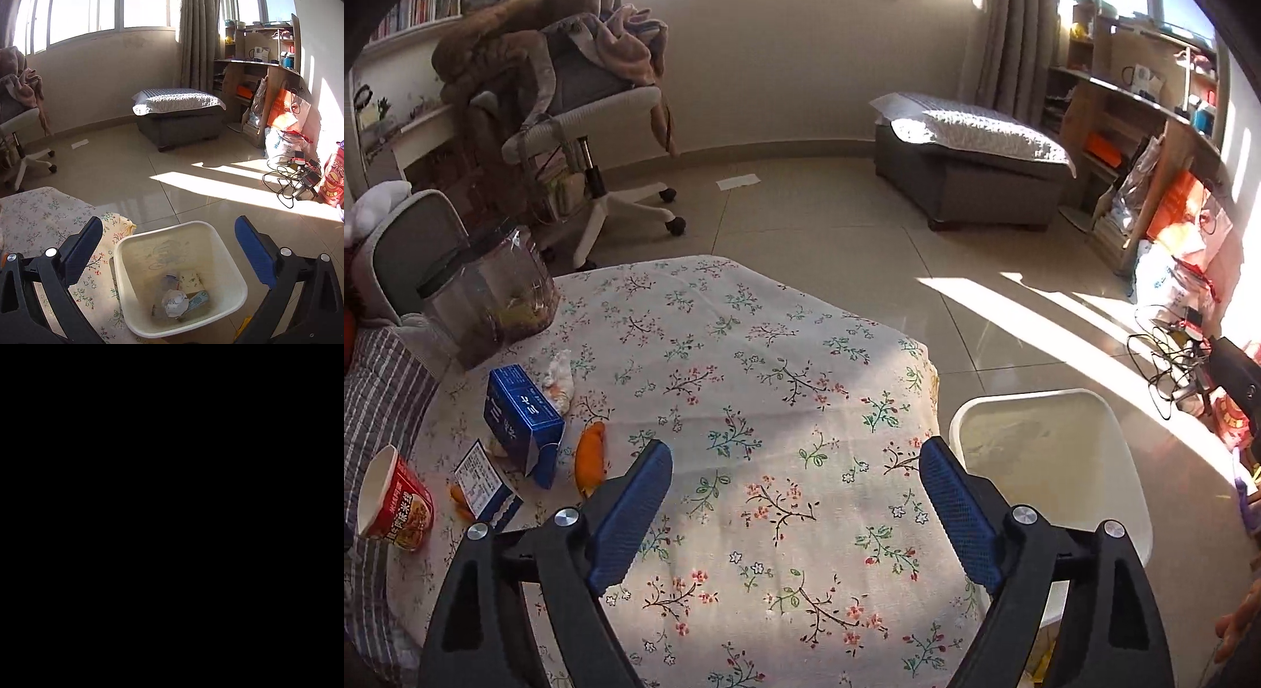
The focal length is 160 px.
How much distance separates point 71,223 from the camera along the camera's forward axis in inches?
13.40

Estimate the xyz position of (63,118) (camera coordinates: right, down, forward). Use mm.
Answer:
(-1186, -587, 1432)

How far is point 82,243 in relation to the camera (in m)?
0.08

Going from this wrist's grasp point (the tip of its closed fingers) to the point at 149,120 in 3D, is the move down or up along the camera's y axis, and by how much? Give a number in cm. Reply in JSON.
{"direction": "up", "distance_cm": 40.5}

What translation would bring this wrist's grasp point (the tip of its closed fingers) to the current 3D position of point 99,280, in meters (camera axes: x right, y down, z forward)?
(-0.130, 0.157, 0.097)

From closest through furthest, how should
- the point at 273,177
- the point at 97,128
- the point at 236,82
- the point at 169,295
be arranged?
1. the point at 169,295
2. the point at 273,177
3. the point at 236,82
4. the point at 97,128

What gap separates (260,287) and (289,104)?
1103 mm

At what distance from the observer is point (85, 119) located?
1.54 metres

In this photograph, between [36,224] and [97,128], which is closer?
[36,224]

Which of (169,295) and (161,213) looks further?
(161,213)

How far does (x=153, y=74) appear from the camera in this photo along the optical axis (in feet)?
4.96

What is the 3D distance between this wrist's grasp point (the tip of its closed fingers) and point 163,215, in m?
0.60

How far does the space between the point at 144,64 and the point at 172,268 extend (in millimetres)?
1750

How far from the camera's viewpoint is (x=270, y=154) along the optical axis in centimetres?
104.4

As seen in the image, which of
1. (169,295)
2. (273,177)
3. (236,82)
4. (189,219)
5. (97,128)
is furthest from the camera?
(97,128)

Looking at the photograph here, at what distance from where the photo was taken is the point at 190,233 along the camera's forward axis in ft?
1.19

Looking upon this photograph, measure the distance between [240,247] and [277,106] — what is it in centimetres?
101.9

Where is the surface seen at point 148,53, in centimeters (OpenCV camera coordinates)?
(-23.8, -123.3, 136.3)

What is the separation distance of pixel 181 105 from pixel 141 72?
83.6cm

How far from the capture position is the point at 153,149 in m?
1.20

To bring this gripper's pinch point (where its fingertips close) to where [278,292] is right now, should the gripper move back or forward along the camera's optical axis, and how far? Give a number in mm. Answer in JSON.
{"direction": "back", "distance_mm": 89}

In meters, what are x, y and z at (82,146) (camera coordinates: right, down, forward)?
(-0.802, -0.231, 1.302)

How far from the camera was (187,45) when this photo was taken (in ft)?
4.05

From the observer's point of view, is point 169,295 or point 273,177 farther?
point 273,177

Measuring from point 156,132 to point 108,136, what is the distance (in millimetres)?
605

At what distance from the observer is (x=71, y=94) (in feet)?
4.37

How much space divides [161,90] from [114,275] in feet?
4.47
